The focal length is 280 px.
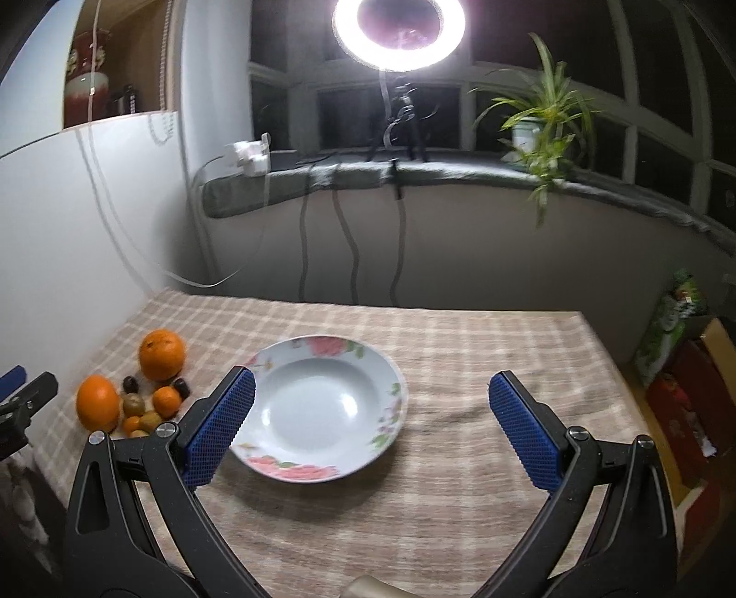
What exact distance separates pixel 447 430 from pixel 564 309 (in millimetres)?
443

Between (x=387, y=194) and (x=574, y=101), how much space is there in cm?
43.0

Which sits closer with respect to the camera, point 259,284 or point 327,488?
point 327,488

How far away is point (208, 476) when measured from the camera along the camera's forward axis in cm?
6.2

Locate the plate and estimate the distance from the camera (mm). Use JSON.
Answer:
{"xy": [322, 405], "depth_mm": 266}

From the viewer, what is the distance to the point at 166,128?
0.428 metres

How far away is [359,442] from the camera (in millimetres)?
216

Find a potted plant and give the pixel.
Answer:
(538, 129)

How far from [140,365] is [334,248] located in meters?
0.395

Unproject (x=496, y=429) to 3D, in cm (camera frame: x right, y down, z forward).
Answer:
(11.9, 13.2, 22.5)

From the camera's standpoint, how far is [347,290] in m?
0.576

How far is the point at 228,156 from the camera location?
0.491 metres

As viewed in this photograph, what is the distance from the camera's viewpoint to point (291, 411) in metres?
0.259

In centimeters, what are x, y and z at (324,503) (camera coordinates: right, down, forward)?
(-3.6, 16.9, 17.6)

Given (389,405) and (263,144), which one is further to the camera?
(263,144)

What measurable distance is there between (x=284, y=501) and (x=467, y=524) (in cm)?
14.6

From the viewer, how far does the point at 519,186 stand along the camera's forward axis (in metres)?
0.415

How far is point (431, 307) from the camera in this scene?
0.555 metres

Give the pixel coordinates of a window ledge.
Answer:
(414, 177)

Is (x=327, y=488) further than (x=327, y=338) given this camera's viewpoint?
No
